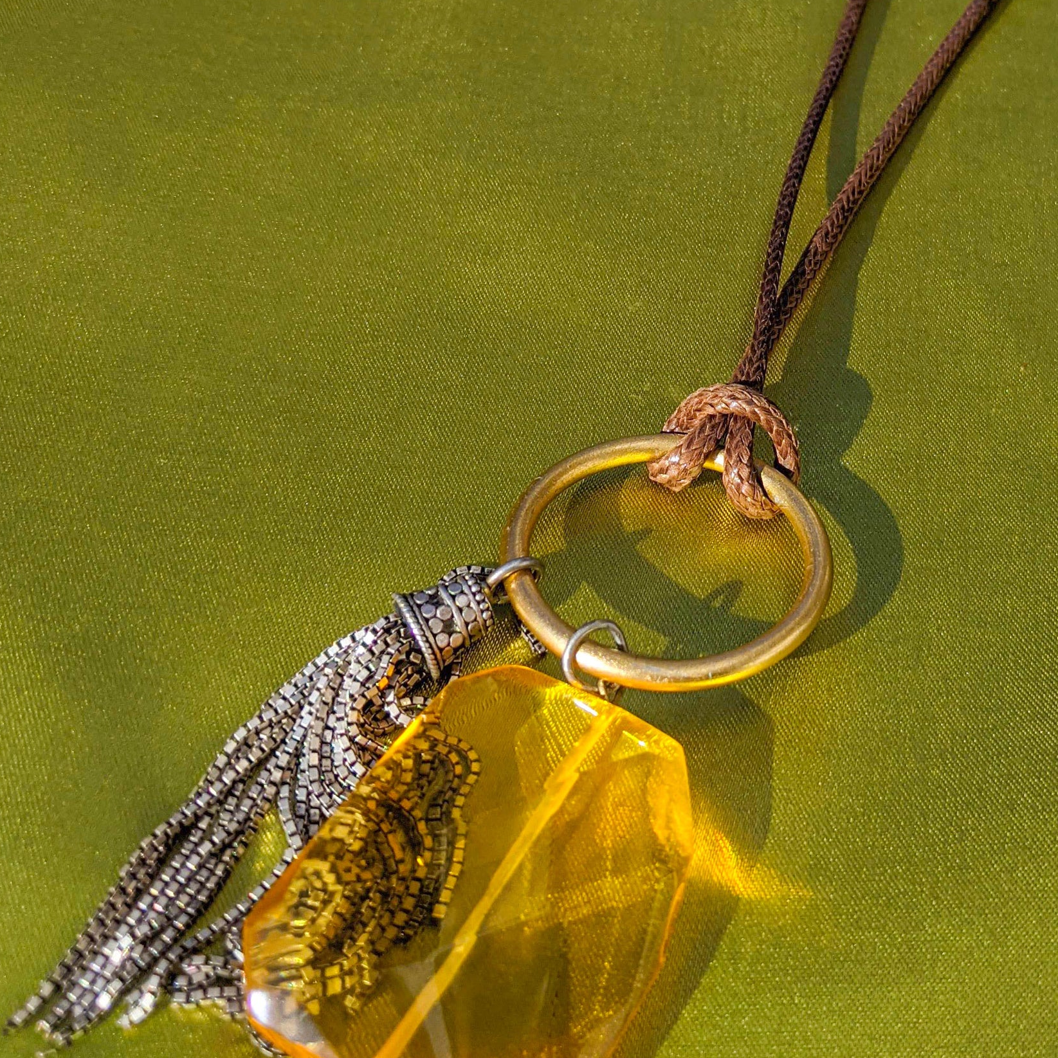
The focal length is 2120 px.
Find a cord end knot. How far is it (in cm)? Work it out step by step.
Pixel: (731, 435)
Endpoints: (664, 431), (799, 458)
Apparent size = sqrt((799 - 664)^2 + (458 - 431)^2) = 138 px
Actual size: about 1.9 cm
Distance from the camera = focal length * actual size / apparent size = 2120 * 1.9 / 138 = 29.2 cm
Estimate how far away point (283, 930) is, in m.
0.239
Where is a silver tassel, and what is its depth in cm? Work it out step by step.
Pixel: (235, 808)
Endpoints: (54, 1043), (474, 565)
Apparent size = sqrt((474 - 54)^2 + (1043 - 565)^2) = 636 px
Actual size: about 7.8 cm
Distance from the camera = focal length * actual size / apparent size = 2120 * 7.8 / 636 = 26.0 cm
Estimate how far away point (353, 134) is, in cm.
32.3
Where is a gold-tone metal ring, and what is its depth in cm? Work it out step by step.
Pixel: (664, 667)
Endpoints: (501, 547), (822, 609)
Apparent size = sqrt((822 - 501)^2 + (609 - 547)^2) = 327 px
Actual size: about 4.1 cm
Distance from the camera = focal length * actual size / apparent size = 2120 * 4.1 / 327 = 26.6 cm
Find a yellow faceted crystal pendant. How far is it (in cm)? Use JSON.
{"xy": [478, 918], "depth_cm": 24.3}
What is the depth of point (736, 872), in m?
0.263
